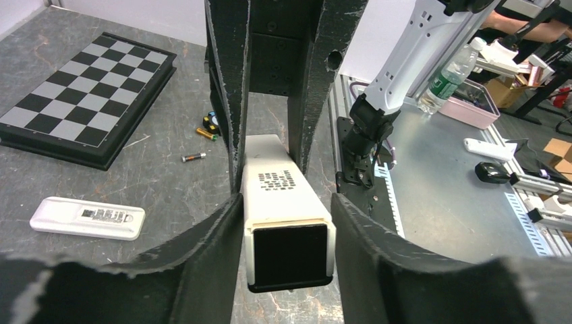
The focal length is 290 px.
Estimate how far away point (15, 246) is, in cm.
36.8
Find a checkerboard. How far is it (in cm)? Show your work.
Position in the image: (72, 123)
Endpoints: (52, 75), (133, 130)
Size in pixels = sqrt((133 - 52)^2 + (130 - 75)^2) = 98 px
Actual size: about 16.8 cm
Distance from the camera = focal length * actual size / size in pixels = 290 * 16.8 / 98 = 49.7 cm
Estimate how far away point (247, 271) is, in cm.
9.2
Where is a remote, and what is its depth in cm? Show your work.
Position in the image: (64, 216)
Endpoints: (85, 236), (89, 201)
Size in pixels = sqrt((89 - 85)^2 + (236 - 201)^2) = 35 px
Actual size: about 4.8 cm
Distance from the camera = focal length * actual size / size in pixels = 290 * 4.8 / 35 = 39.8 cm
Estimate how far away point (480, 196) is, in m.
0.70
